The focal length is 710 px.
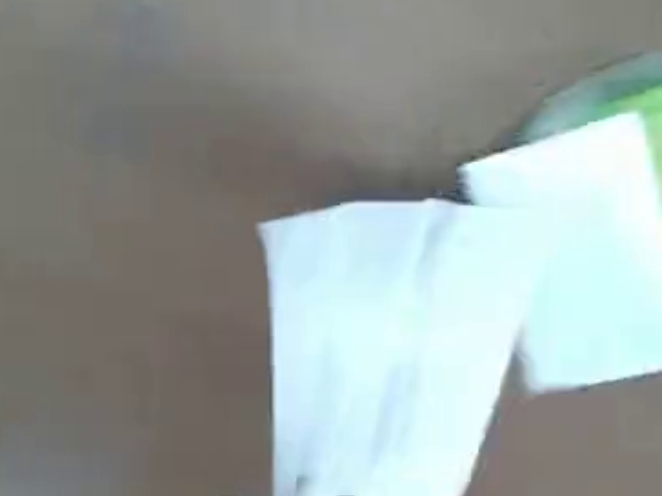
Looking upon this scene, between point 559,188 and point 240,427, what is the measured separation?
227 millimetres

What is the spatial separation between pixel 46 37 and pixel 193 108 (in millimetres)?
79

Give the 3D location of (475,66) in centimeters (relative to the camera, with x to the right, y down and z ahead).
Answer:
(7.3, -9.2, 36.7)

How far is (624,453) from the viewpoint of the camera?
426 millimetres

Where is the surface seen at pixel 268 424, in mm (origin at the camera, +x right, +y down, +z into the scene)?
(-38, 107, 418)

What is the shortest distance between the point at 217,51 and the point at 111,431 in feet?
0.753

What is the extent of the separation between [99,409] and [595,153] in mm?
309

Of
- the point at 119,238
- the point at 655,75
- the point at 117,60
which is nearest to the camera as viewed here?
the point at 655,75

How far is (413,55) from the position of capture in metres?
0.365

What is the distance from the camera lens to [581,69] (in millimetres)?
368

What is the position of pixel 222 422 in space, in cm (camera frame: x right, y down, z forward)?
(-6.5, 10.6, 41.7)

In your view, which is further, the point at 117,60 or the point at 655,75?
the point at 117,60

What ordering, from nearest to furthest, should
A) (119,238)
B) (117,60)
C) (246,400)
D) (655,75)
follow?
(655,75), (117,60), (119,238), (246,400)

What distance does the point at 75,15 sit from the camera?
1.177ft

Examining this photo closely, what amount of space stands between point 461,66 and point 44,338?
0.275m

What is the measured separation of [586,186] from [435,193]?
8.0 centimetres

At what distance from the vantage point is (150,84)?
36.7 cm

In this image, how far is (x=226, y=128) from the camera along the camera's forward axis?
0.373m

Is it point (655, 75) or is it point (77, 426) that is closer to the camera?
point (655, 75)

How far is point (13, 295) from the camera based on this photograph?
0.395m

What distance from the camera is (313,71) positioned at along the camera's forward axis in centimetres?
36.7

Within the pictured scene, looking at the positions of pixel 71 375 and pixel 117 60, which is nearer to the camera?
pixel 117 60

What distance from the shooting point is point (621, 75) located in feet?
1.136
